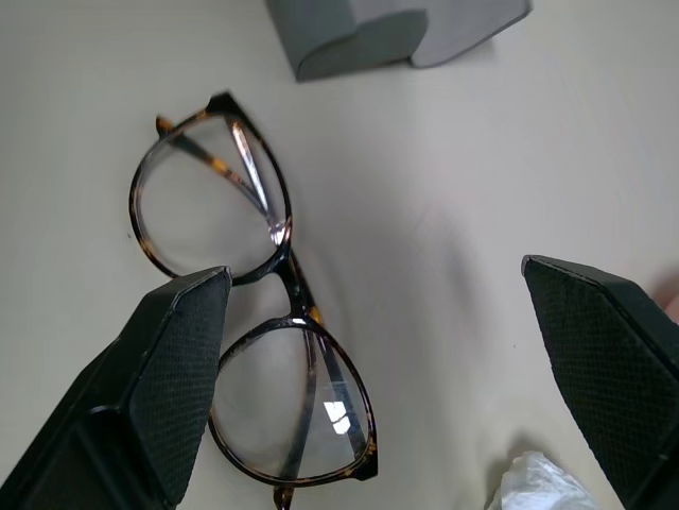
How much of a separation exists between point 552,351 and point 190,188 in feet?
0.374

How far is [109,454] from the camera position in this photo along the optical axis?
57 millimetres

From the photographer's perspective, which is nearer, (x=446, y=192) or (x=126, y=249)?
(x=126, y=249)

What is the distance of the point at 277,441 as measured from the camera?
133 mm

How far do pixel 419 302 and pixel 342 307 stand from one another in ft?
0.114

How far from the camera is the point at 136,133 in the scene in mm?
133

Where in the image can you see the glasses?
(254, 340)

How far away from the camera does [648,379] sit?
6.2 centimetres

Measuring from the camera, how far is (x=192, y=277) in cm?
8.5

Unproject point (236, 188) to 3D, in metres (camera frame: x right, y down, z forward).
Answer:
(-0.034, -0.022, 0.144)

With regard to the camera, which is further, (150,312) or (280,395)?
(280,395)

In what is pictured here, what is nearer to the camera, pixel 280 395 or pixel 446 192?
pixel 280 395

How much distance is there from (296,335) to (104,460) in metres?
0.089

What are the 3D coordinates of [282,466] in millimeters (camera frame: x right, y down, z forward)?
(-16, 67, 130)

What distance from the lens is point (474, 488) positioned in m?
0.165

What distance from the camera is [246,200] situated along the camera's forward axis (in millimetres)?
145

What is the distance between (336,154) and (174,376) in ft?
0.381

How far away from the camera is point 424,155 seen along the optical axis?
18.6 cm
